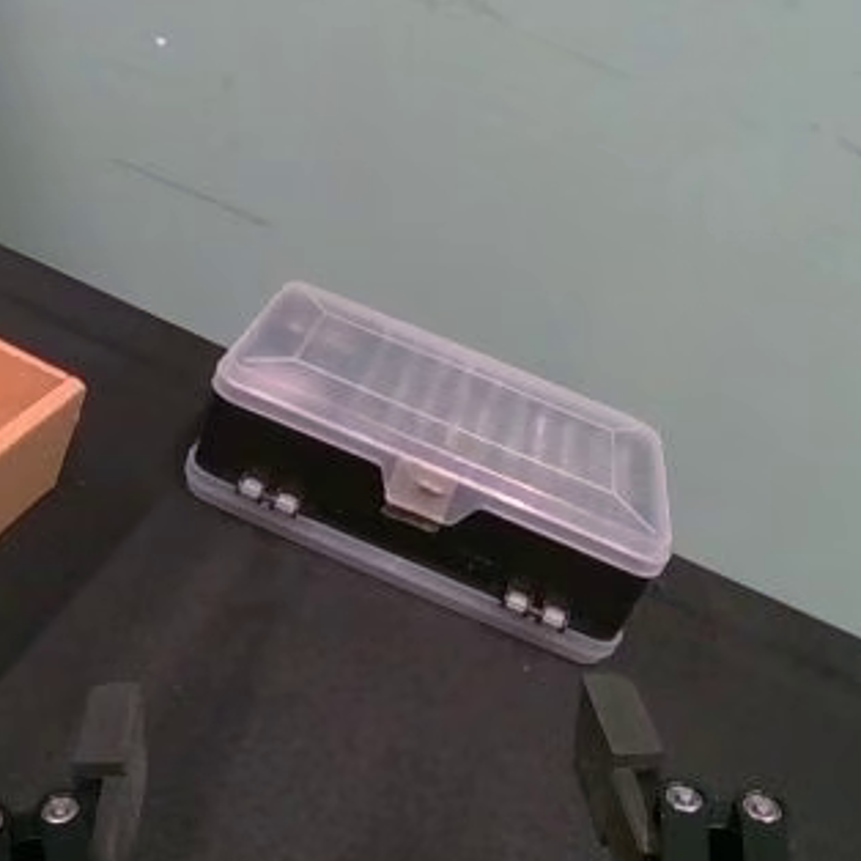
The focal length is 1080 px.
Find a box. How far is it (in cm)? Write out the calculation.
Pixel: (451, 473)
Edges: (214, 376), (664, 564)
Apparent size = sqrt((664 - 214)**2 + (564 - 376)**2) = 488 px
Physical size ~ 15.2 cm
Depth = focal length * physical size / apparent size = 1080 * 15.2 / 488 = 33.6 cm
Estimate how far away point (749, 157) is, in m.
0.61
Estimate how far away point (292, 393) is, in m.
0.35
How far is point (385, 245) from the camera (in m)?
0.70
